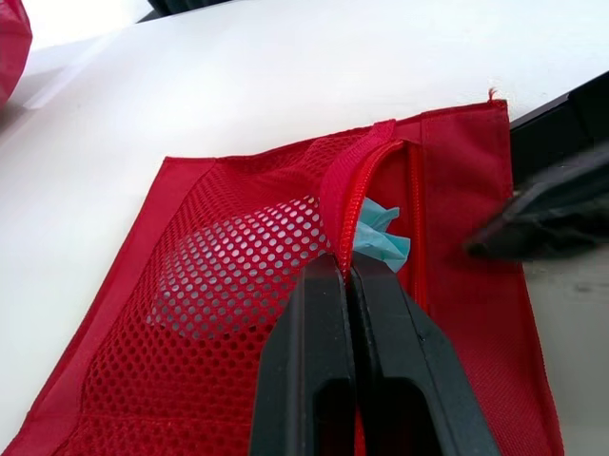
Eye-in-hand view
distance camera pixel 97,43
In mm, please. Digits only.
520
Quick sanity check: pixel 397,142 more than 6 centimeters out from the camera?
yes
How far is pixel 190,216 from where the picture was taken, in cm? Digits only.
18
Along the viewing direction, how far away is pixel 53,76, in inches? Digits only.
18
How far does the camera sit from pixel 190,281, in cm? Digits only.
13
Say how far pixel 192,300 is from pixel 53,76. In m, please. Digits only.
0.49
